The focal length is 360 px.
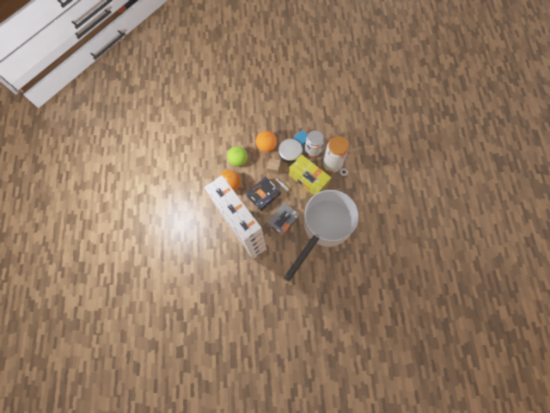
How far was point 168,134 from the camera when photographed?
1.348 m

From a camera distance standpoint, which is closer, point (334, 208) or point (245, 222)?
point (245, 222)

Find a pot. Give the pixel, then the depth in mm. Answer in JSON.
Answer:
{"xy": [326, 222], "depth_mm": 1224}

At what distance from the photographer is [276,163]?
1.258 m

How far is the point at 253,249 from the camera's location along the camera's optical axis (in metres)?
1.078

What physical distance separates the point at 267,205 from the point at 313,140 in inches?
10.64

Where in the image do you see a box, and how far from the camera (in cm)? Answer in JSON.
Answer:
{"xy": [237, 217], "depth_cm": 94.1}

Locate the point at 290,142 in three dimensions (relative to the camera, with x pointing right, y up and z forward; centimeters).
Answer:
(5.4, 23.1, 128.8)

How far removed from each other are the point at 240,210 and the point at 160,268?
1.403 ft

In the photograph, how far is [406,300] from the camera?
44.97 inches

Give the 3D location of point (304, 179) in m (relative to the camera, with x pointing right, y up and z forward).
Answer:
(0.100, 0.091, 1.205)

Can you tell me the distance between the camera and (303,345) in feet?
3.635

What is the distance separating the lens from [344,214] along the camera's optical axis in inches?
48.48

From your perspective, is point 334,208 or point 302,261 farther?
point 334,208

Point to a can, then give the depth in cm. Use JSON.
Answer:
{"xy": [290, 151], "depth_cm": 127.7}

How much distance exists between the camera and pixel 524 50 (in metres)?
1.430

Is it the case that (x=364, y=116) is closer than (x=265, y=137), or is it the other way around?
(x=265, y=137)

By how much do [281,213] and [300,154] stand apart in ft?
0.752

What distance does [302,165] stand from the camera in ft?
3.999

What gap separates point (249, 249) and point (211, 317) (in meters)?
0.280
